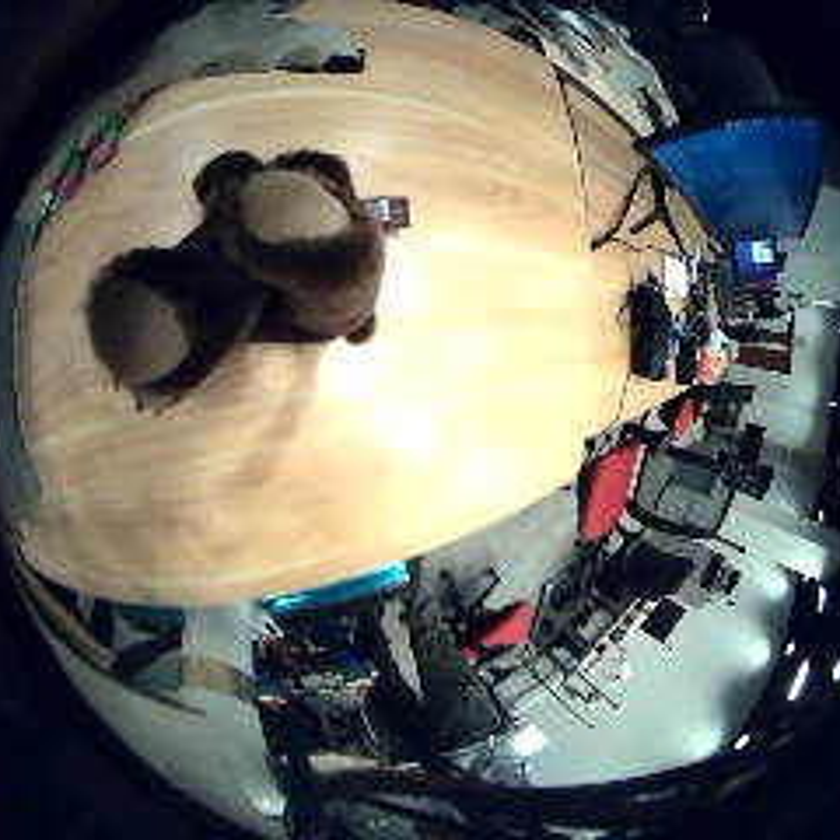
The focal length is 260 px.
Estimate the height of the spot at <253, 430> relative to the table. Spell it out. Zero millimetres.
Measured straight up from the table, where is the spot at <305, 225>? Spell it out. One hundred thirty-four millimetres.
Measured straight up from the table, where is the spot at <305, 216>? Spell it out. One hundred thirty-three millimetres.
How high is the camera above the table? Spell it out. Two hundred twenty millimetres.
